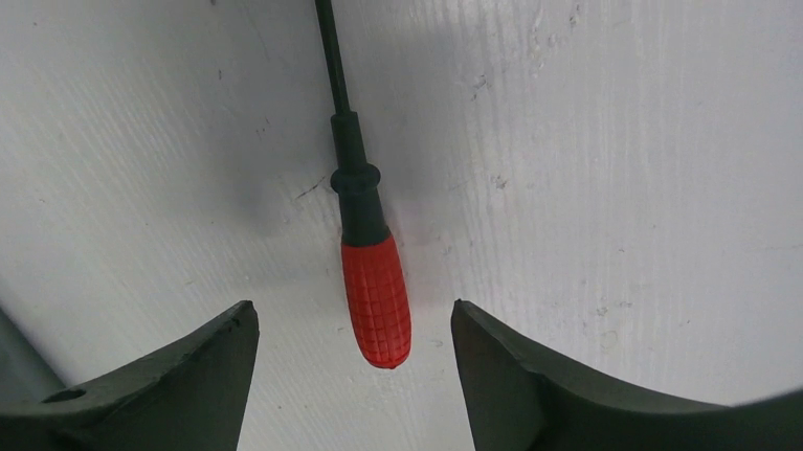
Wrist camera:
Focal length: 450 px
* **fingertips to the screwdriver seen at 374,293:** 1.2 cm
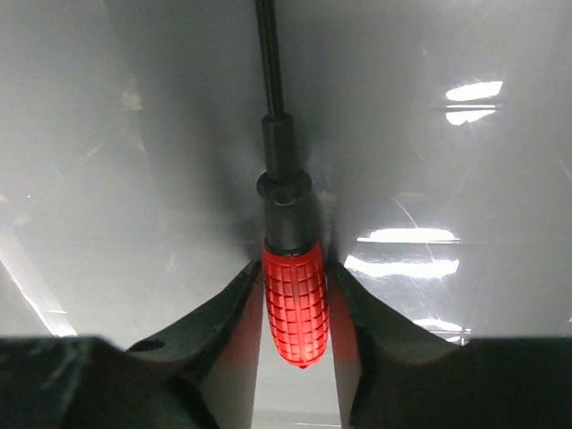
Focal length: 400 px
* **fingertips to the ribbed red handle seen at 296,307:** 1.5 cm
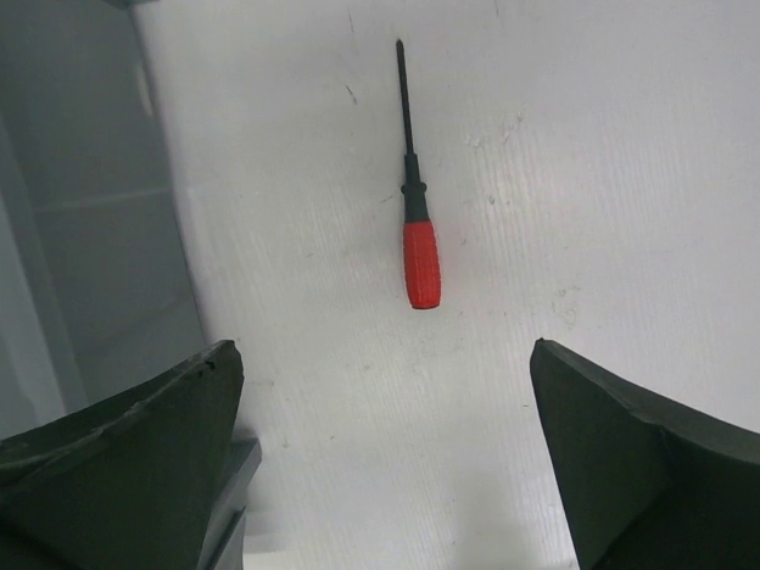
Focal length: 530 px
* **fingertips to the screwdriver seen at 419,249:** 18.4 cm
